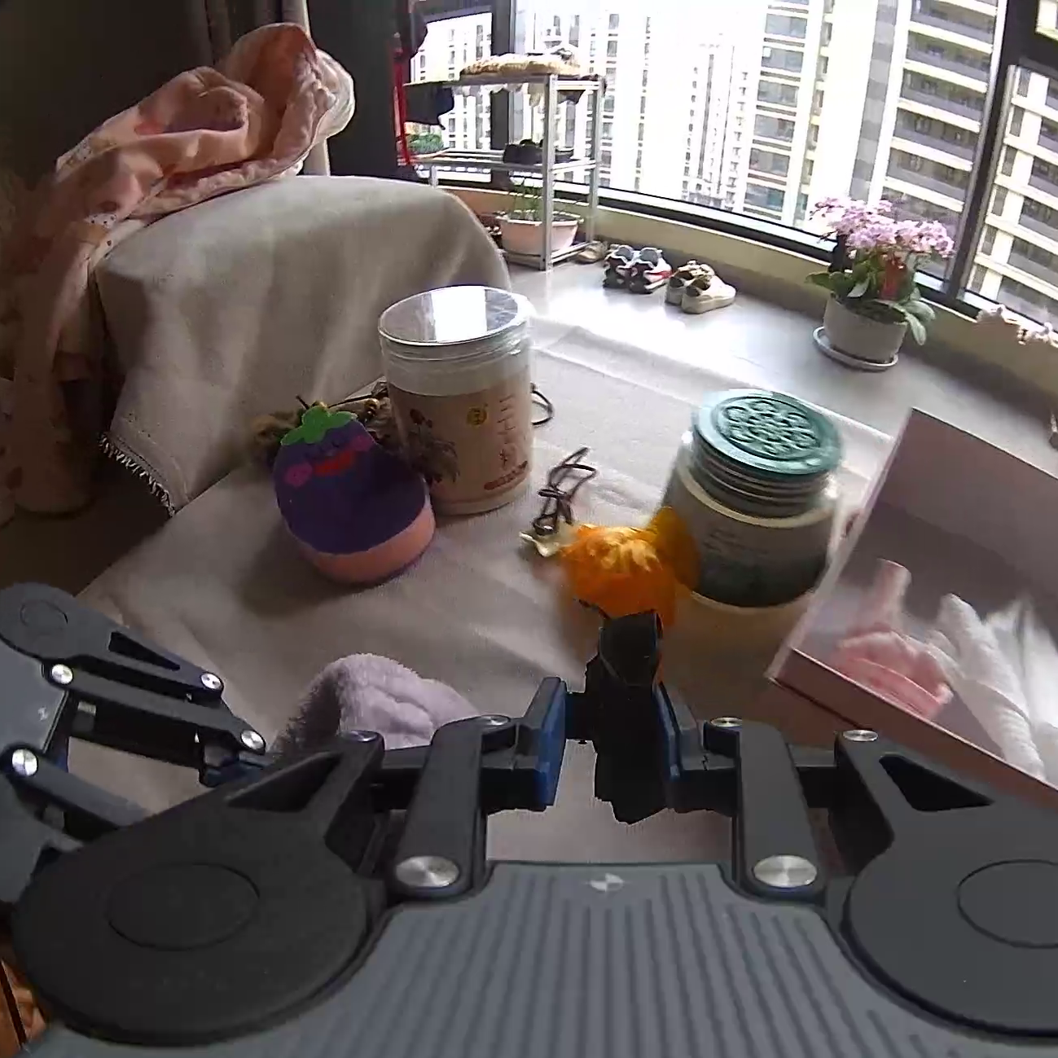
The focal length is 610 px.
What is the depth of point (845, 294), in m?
1.59
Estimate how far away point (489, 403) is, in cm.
28.2
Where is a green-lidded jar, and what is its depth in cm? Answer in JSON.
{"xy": [754, 490], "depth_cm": 23.4}
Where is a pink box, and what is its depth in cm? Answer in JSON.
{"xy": [985, 527], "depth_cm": 31.0}
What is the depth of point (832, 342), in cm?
171.7
